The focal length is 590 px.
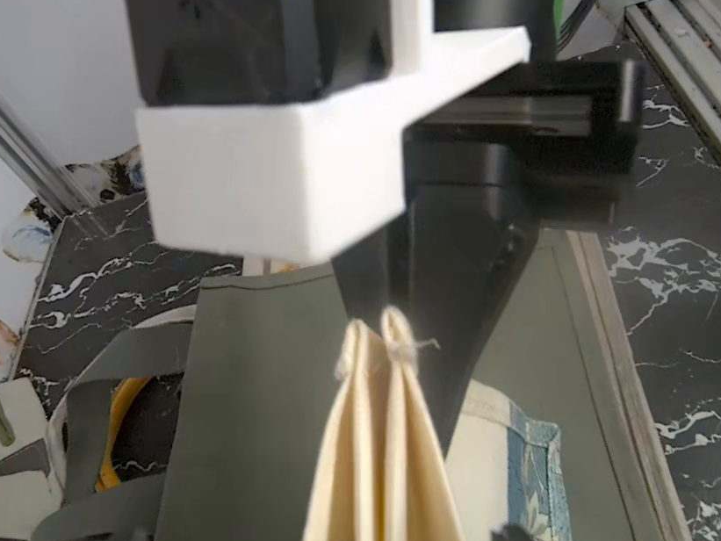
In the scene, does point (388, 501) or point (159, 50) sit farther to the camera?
point (388, 501)

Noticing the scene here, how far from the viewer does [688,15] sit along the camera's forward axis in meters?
0.62

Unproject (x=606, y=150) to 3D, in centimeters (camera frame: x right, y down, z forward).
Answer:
(5.5, -2.6, 13.6)

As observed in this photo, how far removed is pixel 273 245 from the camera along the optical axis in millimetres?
79

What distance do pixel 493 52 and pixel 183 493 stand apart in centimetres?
37.6

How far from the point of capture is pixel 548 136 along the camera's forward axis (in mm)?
139

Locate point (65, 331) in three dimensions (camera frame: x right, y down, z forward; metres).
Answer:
(-0.320, 0.060, 0.622)

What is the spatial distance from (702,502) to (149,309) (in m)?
0.49

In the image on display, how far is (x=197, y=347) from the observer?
0.47 m

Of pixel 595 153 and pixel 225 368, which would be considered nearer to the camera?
pixel 595 153

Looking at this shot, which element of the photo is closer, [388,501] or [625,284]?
[388,501]

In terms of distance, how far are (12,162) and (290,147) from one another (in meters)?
0.76

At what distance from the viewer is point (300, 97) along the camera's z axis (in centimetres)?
7.2

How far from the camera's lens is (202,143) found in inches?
3.10

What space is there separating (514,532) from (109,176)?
76.2cm

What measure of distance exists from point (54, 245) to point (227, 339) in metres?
0.37

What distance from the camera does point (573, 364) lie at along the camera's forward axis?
416mm

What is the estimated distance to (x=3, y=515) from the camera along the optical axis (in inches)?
18.95

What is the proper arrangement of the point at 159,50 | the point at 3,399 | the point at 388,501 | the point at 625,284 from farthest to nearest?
the point at 3,399 > the point at 625,284 > the point at 388,501 > the point at 159,50

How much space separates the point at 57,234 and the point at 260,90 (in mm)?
754

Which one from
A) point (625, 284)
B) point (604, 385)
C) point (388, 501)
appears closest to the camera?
point (388, 501)

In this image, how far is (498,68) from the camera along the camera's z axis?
12.0 cm

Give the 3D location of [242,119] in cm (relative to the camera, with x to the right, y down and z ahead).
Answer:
(-1.6, -1.8, 7.5)
